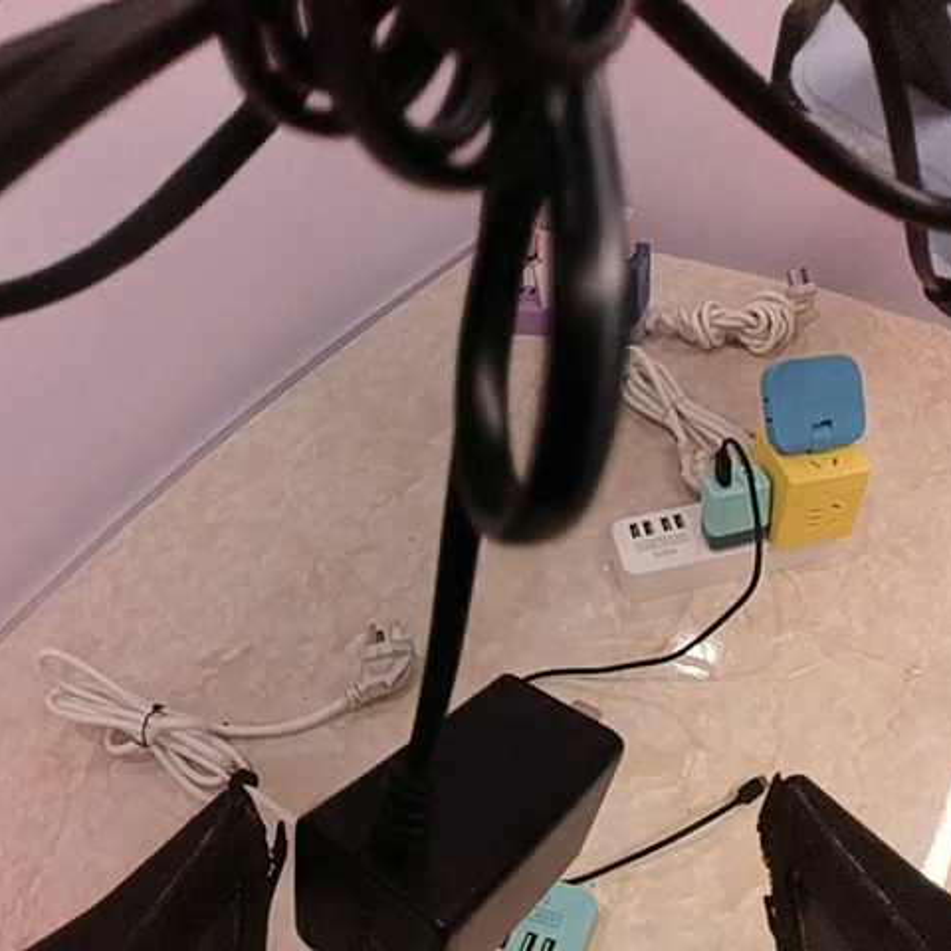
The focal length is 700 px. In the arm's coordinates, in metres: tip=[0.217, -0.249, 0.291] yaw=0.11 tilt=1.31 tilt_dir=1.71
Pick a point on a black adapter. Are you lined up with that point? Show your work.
Black adapter: at (524, 767)
Where the gripper would land if lowered straight down: (513, 822)
Gap right in the image: about 0.001 m
Gap up in the image: about 0.011 m
Image right, in the arm's axes = (cos(yaw), sin(yaw)) = (cos(0.11), sin(0.11)) = (0.994, 0.110)
Image up, in the arm's axes = (-sin(yaw), cos(yaw)) = (-0.110, 0.994)
Move = gap right * image right + gap up * image up = 0.001 * (0.994, 0.110) + 0.011 * (-0.110, 0.994) = (0.000, 0.011) m
Goal = tip + move = (0.217, -0.249) + (0.000, 0.011) = (0.217, -0.238) m
Length of the move = sqrt(0.000^2 + 0.011^2) = 0.011 m
Lined up (within 0.02 m)? 0.011 < 0.02, so yes
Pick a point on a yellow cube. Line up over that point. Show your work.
Yellow cube: at (817, 486)
Where the gripper would land if lowered straight down: (513, 822)
Gap right in the image: about 0.164 m
Gap up in the image: about 0.254 m
Image right, in the arm's axes = (cos(yaw), sin(yaw)) = (cos(0.11), sin(0.11)) = (0.994, 0.110)
Image up, in the arm's axes = (-sin(yaw), cos(yaw)) = (-0.110, 0.994)
Move = gap right * image right + gap up * image up = 0.164 * (0.994, 0.110) + 0.254 * (-0.110, 0.994) = (0.135, 0.271) m
Goal = tip + move = (0.217, -0.249) + (0.135, 0.271) = (0.352, 0.022) m
Length of the move = sqrt(0.135^2 + 0.271^2) = 0.303 m
Lined up already (within 0.02 m)? 0.303 >= 0.02, so no
